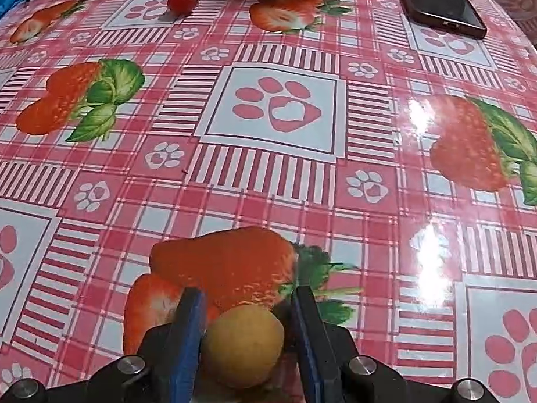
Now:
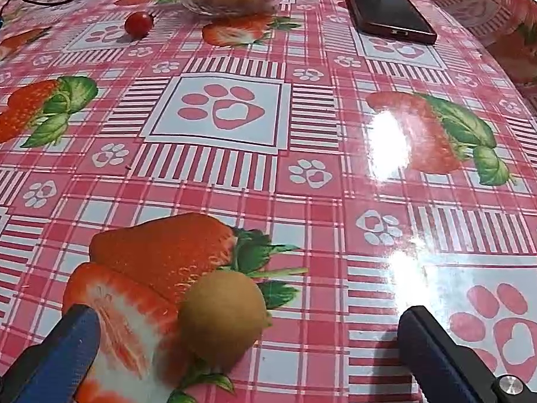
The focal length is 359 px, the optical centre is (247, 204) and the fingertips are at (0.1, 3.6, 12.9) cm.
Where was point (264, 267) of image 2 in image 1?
[323, 286]
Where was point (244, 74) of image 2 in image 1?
[298, 66]
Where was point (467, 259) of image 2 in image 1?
[506, 282]
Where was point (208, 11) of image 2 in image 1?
out of view
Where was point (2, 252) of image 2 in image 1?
[56, 258]
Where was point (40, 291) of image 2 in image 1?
[100, 302]
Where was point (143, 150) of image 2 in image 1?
[199, 152]
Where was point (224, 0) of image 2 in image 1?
out of view
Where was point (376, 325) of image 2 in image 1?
[421, 345]
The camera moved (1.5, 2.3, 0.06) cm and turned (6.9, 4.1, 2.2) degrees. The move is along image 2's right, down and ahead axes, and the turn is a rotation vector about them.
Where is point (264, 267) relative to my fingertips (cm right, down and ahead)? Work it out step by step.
In image 1: (323, 286)
Lens distortion: small
With the camera's turn undone = (323, 286) rotated by (-6.9, -4.1, -2.2) degrees = (303, 329)
Parallax in y = 329 - 267 = 62 px
Pixels from centre = 329 - 204 = 125 px
Depth = (focal length · move down - pixels from centre · move ahead) / parallax = (359 · 2.3 - 125 · 0.06) / 62 = (825.7 - 7.5) / 62 = 818.2 / 62 = 13.2 cm
Right of the camera = (x - centre x) · depth / focal length = (264 - 247) · 13.2 / 359 = 0.6 cm
Down from the camera = (y - centre y) · depth / focal length = (267 - 204) · 13.2 / 359 = 2.3 cm
Offset = (right, down, depth) - fingertips = (0.6, 2.3, 13.2) - (0.1, 3.6, 12.9) = (0.5, -1.3, 0.3) cm
Between the fingers? maybe
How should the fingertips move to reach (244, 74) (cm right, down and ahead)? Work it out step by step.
In image 1: (298, 66)
Lens distortion: small
With the camera's turn undone = (298, 66) rotated by (-6.9, -4.1, -2.2) degrees = (266, 113)
Parallax in y = 113 - 74 = 39 px
Pixels from centre = 113 - 204 = -91 px
Depth = (focal length · move down - pixels from centre · move ahead) / parallax = (359 · 2.3 - (-91) · 0.06) / 39 = (825.7 - (-5.46)) / 39 = 831.16 / 39 = 21.3 cm
Right of the camera ≈ -0.2 cm
Down from the camera ≈ -8.1 cm
Offset = (right, down, depth) - fingertips = (-0.2, -8.1, 21.3) - (0.1, 3.6, 12.9) = (-0.3, -11.7, 8.4) cm
Between the fingers? no
